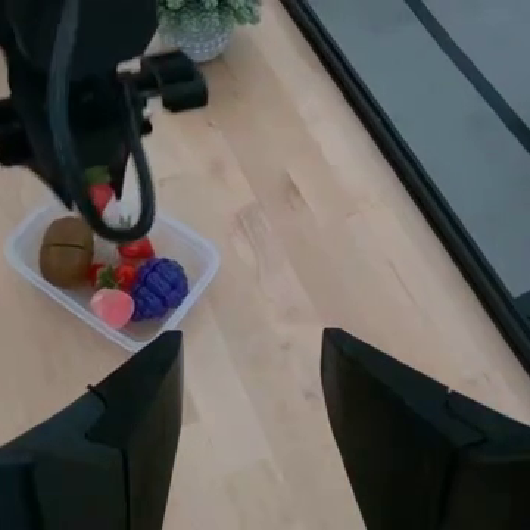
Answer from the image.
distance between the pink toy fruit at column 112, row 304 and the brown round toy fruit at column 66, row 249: 7 cm
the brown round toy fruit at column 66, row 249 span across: 5 cm
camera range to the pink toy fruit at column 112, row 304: 41 cm
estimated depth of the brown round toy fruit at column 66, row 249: 43 cm
